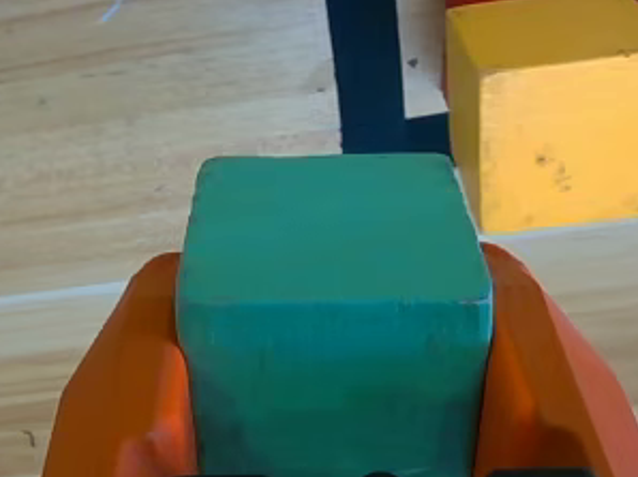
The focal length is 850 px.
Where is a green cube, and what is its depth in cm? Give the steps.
Position in the image: (332, 274)
Endpoints: (178, 331), (491, 323)
Apparent size = sqrt((491 - 178)^2 + (331 - 323)^2) = 313 px
Physical size: about 4.0 cm
Distance from the camera = focal length * physical size / apparent size = 850 * 4.0 / 313 = 10.9 cm
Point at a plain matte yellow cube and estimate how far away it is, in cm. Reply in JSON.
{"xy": [566, 78], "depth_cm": 16.7}
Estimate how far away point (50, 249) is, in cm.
28.5
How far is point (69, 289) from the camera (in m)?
0.29
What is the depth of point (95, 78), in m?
0.25
